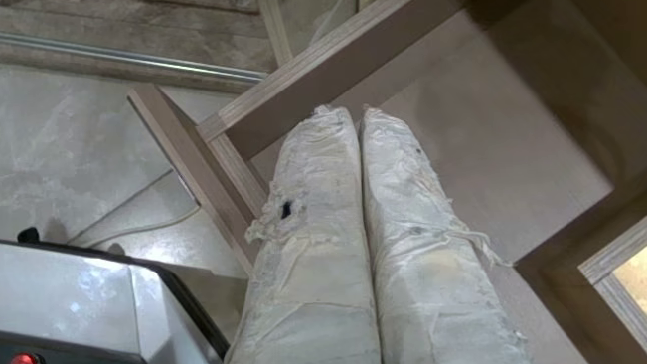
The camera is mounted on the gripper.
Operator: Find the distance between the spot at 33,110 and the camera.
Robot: 35.9 inches.
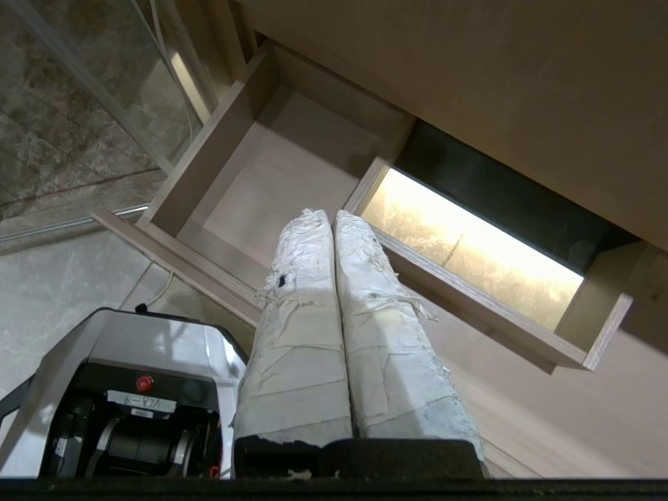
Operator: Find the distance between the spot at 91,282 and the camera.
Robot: 40.0 inches.
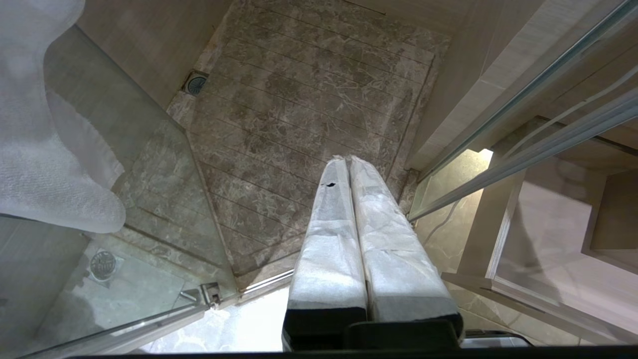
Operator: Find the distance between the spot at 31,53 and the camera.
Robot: 11.0 inches.
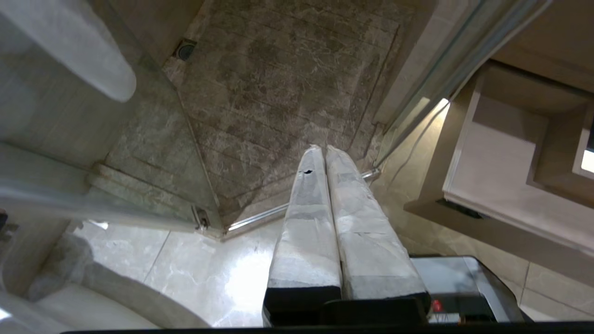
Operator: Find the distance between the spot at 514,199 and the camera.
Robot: 31.1 inches.
